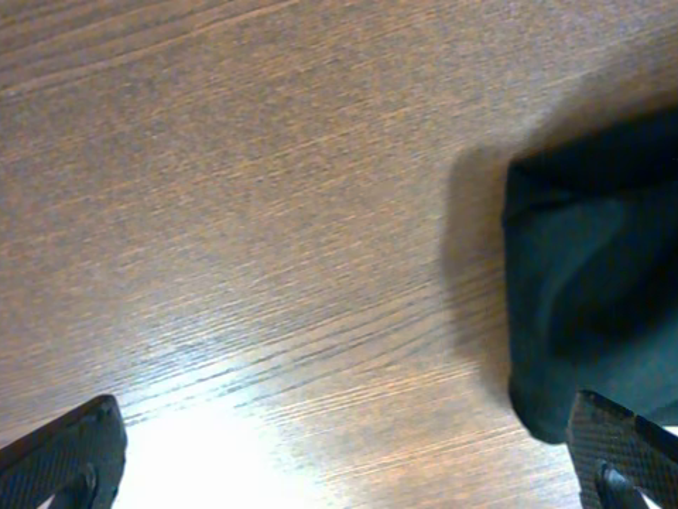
What's the distance between the surface at (79,310) and the surface at (617,489)? Answer in a sentence.

The real-world distance between the surface at (79,310) and the surface at (617,489) is approximately 22.6 cm.

From this vantage point, how far off is the surface at (79,310)? Answer in a sentence.

In this image, the depth of the surface at (79,310) is roughly 22.3 cm.

Distance of the surface at (507,166) from the lens? Answer in a sentence.

Looking through the camera, the surface at (507,166) is about 19.9 cm away.

Depth estimate for the surface at (19,269), please. Answer in a sentence.

The distance from the camera to the surface at (19,269) is 21.6 cm.

